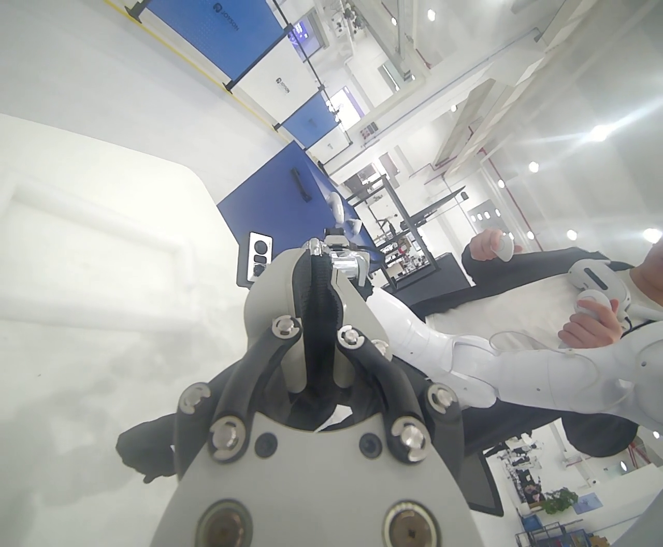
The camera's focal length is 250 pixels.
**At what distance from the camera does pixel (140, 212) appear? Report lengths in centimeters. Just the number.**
42.2

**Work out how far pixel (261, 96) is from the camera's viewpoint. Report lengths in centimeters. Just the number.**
346.8

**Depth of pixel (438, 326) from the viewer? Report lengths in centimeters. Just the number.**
68.8

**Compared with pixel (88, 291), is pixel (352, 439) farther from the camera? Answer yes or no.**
no

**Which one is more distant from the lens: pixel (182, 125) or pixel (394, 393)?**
pixel (182, 125)

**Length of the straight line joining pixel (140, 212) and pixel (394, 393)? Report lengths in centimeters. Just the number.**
50.8

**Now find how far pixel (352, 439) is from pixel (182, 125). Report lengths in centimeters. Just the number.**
247.3

